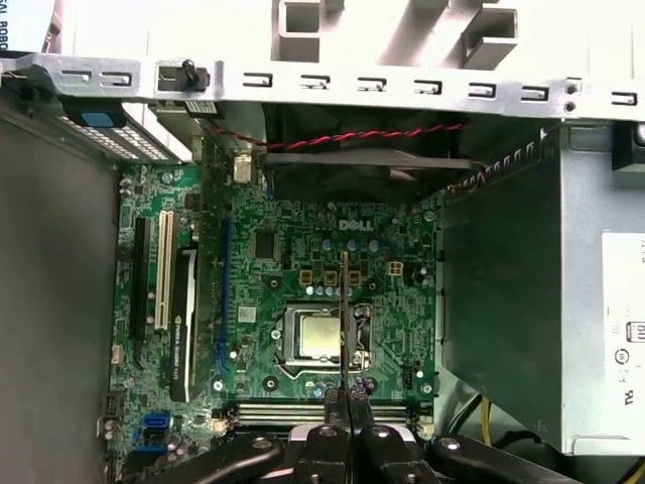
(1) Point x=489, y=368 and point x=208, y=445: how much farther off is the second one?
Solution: roughly 2.4 inches
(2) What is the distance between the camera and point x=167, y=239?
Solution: roughly 11.5 inches
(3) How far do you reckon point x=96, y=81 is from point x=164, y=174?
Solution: roughly 6.3 inches
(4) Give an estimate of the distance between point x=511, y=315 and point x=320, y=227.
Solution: roughly 5.9 inches
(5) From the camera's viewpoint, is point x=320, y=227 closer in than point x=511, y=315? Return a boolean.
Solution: false
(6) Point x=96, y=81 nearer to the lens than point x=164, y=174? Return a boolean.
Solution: true
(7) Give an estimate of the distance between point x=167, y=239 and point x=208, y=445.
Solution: roughly 6.1 inches
